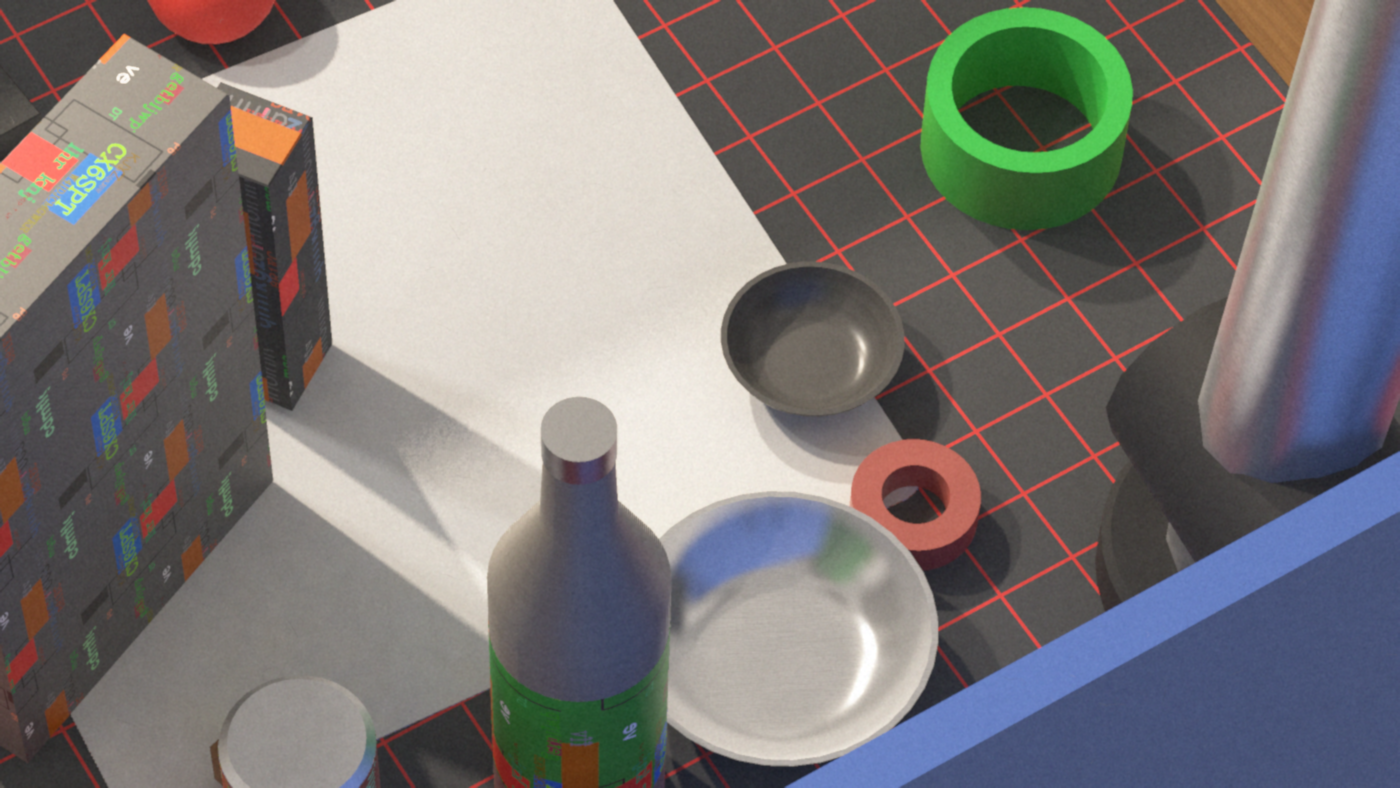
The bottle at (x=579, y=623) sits 1.74 metres from the camera.
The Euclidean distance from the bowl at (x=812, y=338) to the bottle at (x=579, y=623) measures 0.35 metres.
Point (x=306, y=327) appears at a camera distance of 2.00 metres.
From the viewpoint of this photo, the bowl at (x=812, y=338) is 2.05 metres away.
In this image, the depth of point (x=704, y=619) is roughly 1.97 metres.
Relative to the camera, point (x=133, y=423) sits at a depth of 1.84 metres.
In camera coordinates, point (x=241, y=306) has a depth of 1.87 metres.
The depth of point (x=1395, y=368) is 1.79 metres.
